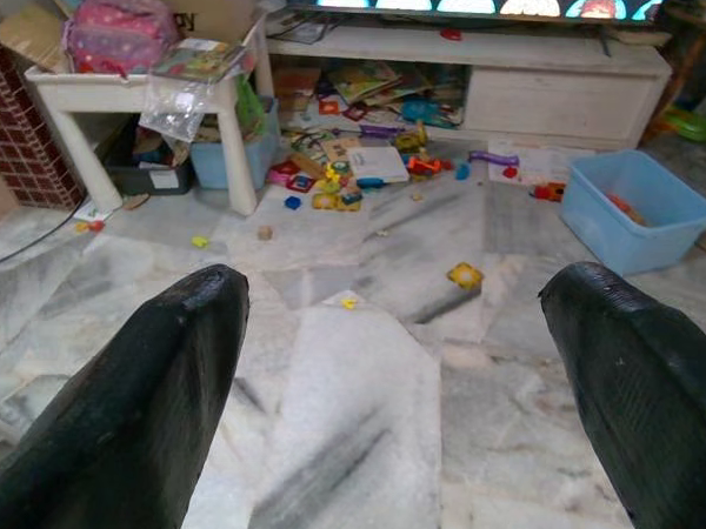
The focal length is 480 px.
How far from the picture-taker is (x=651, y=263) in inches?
45.79

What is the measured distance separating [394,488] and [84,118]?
1.177 meters

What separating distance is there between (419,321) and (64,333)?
2.628 ft

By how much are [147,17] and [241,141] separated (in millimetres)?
341

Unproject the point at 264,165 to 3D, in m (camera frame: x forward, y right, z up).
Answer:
(1.424, -0.264, 0.296)

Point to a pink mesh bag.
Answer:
(118, 26)

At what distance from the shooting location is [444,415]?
0.937 meters

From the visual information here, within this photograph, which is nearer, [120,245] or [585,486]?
[585,486]

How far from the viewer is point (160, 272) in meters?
1.212

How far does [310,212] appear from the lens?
1.369m

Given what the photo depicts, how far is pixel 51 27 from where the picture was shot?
118.4cm

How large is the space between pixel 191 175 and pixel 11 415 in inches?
30.15

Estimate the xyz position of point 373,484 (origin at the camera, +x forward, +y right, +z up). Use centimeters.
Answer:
(84.9, 3.7, -39.0)

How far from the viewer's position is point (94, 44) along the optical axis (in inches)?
42.01

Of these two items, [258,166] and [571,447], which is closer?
[571,447]

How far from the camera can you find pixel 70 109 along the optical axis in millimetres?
1163

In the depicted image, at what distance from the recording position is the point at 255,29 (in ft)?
4.287
